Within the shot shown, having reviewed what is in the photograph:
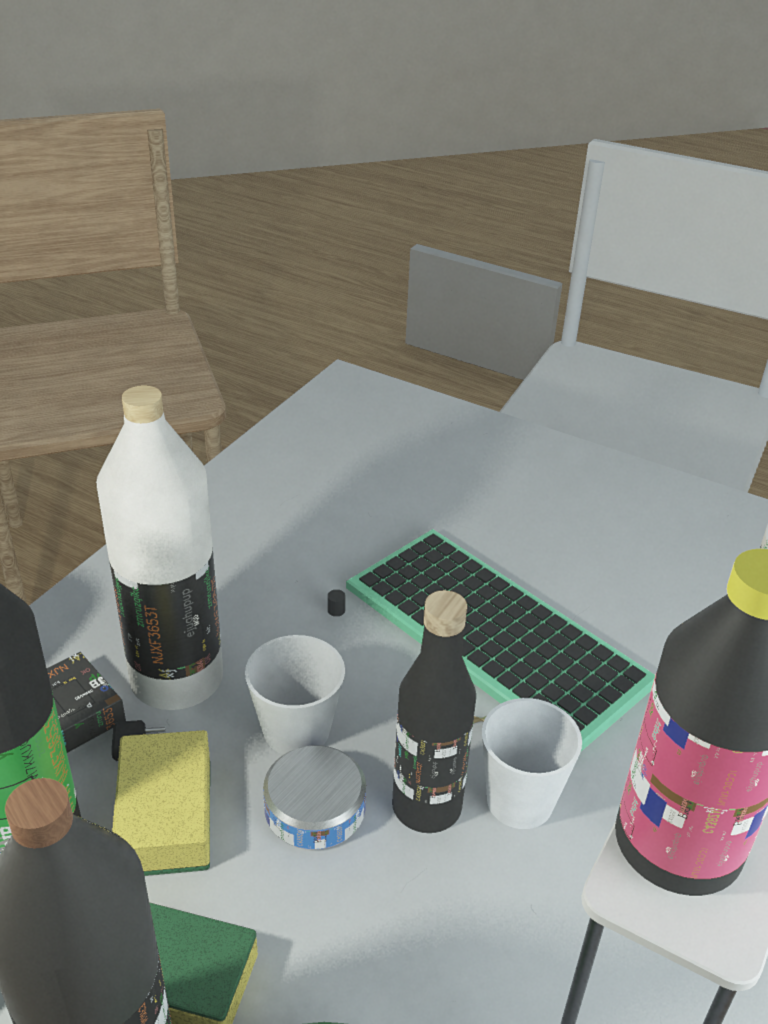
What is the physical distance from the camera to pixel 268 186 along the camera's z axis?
3864 mm

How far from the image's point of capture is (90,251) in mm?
1995

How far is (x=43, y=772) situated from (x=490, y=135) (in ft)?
12.656

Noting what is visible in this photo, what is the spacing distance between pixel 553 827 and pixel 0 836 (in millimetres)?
440

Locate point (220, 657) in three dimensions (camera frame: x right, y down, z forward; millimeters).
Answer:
(-153, 136, 993)

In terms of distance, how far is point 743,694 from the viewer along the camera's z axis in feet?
1.458

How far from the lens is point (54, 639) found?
104.3 cm

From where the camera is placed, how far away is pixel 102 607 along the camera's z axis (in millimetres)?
1080

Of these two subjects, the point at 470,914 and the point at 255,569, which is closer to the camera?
the point at 470,914

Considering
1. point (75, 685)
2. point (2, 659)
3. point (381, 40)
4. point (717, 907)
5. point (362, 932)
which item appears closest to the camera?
point (717, 907)

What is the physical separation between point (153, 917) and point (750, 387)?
1547mm

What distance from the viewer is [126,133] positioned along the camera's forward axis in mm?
1888

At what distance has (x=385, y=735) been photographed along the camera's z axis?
0.962 m

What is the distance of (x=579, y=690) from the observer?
0.990m

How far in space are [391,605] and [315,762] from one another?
22.7 centimetres

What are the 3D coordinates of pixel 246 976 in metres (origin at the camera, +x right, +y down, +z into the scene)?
(-0.099, 0.335, 0.767)

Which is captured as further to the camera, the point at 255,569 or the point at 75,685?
the point at 255,569
